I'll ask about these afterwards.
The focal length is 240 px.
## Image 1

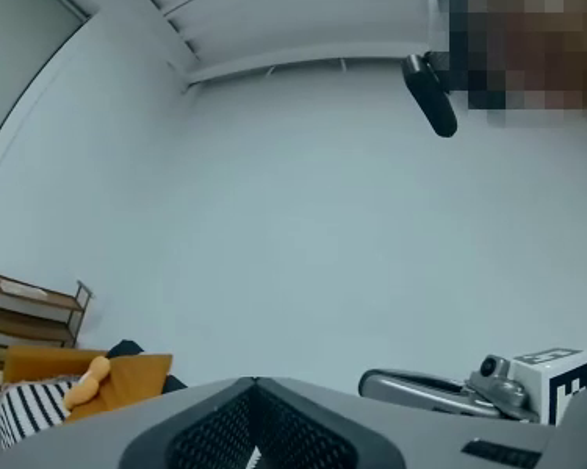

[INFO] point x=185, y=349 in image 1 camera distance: 103 centimeters
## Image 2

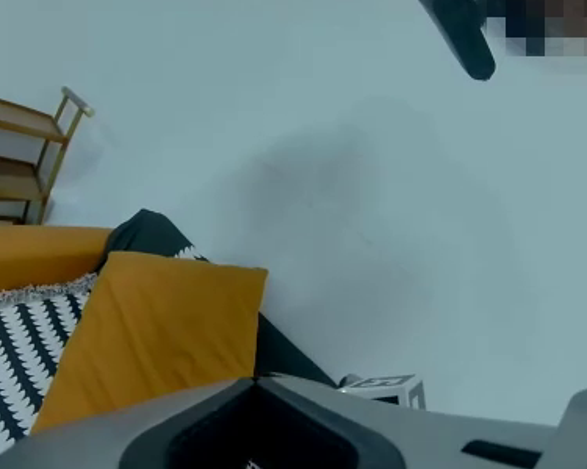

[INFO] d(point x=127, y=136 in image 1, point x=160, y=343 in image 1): 153 centimeters
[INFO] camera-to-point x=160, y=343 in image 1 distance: 108 centimeters
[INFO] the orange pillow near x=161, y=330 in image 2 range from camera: 35 centimeters
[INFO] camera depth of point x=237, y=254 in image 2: 59 centimeters
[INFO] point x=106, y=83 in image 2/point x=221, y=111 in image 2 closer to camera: point x=221, y=111 in image 2
